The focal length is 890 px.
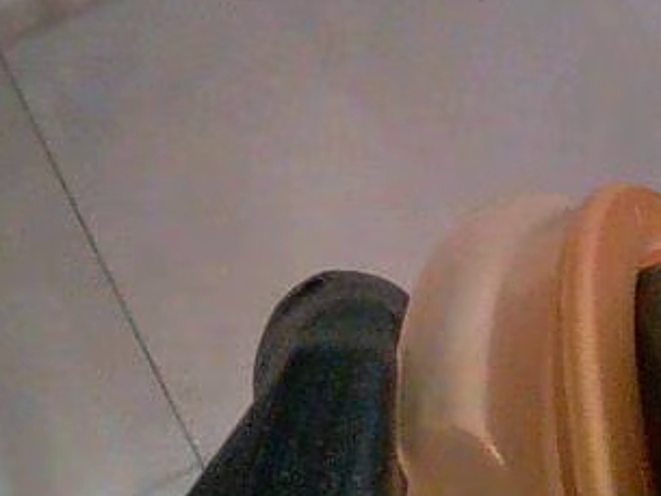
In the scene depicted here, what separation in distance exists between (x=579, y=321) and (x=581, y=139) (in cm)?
62.4

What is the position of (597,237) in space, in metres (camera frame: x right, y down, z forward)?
(0.025, -0.001, 0.080)

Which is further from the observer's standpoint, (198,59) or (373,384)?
(198,59)

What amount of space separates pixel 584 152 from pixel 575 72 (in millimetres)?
62

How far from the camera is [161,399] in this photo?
0.70m

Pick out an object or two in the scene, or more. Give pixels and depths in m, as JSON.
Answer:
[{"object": "orange lid", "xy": [623, 479], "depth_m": 0.063}, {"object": "tiled floor", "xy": [185, 154], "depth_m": 0.700}]

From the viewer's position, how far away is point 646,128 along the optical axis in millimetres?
660

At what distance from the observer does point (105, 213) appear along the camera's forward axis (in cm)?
70.7

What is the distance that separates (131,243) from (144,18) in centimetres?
17.3

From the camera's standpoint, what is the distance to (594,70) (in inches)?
26.13

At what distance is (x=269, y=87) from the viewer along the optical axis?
69.2cm

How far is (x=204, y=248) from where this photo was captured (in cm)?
69.7

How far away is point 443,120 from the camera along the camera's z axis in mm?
676

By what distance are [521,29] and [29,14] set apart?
37.6cm

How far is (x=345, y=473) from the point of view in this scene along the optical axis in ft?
0.21

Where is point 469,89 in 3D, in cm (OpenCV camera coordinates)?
(10.7, -12.0, 67.4)
